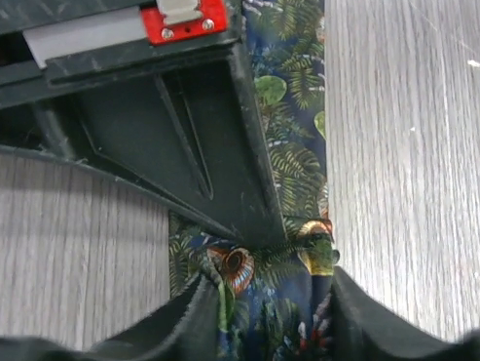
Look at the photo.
Prompt: How long is a straight line from the fingertips to the fabric at (x=275, y=340)?
Response: 30 millimeters

